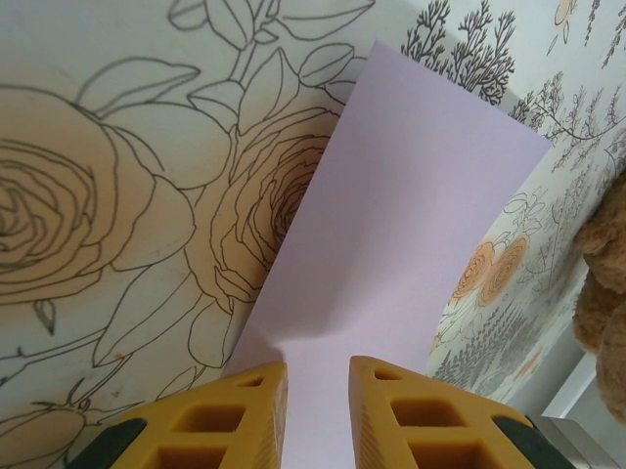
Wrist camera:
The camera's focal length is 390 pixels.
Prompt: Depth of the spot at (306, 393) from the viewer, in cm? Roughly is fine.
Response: Close to 10 centimeters.

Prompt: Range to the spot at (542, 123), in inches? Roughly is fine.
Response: 5 inches.

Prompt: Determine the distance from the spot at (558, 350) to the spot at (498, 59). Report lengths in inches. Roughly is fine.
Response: About 25 inches, straight-line.

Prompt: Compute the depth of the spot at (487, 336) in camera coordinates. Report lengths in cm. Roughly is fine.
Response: It's 23 centimeters away.

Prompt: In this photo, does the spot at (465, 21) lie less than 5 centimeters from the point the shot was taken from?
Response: no

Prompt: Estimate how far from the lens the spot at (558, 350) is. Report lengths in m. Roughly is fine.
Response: That's 0.59 meters.

